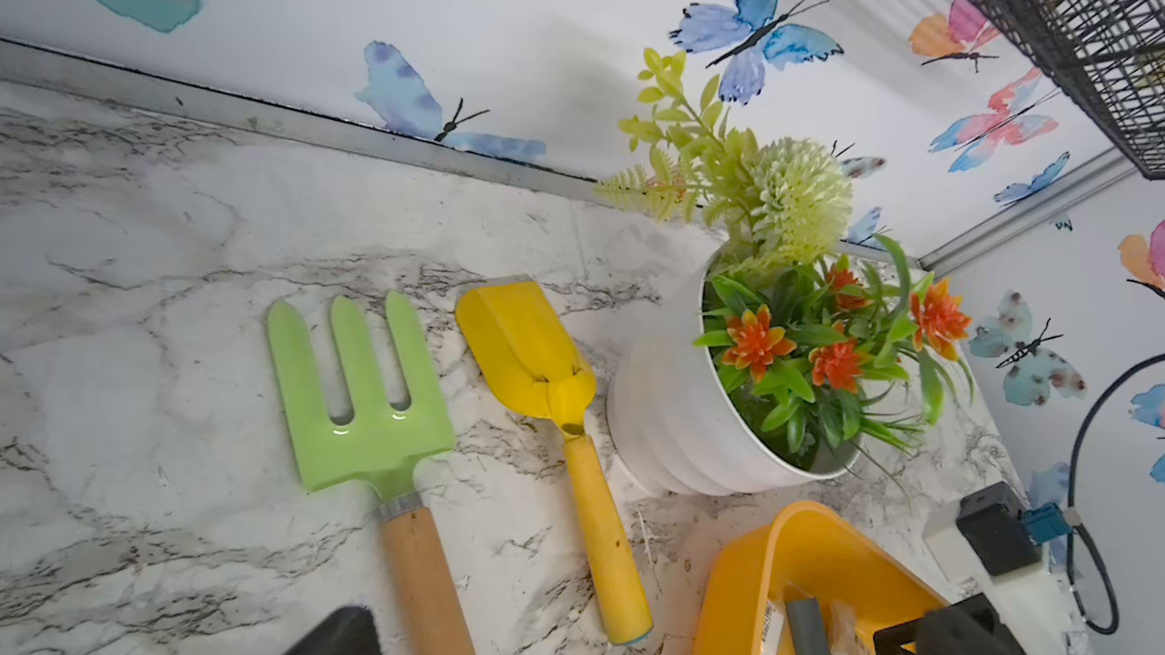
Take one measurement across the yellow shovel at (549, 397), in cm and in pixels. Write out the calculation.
Real span ~ 18.8 cm
Edge pixels: (496, 286), (648, 605)
Span in pixels = sqrt((648 - 496)**2 + (605 - 286)**2) = 353 px
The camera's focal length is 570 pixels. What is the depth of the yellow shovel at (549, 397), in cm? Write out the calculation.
Depth = focal length * real span / span in pixels = 570 * 18.8 / 353 = 30.4 cm
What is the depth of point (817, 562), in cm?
37.8
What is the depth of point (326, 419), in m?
0.261
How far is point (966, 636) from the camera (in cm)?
8.0
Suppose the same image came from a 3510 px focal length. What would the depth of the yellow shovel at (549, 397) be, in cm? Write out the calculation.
Depth = focal length * real span / span in pixels = 3510 * 18.8 / 353 = 186.9 cm
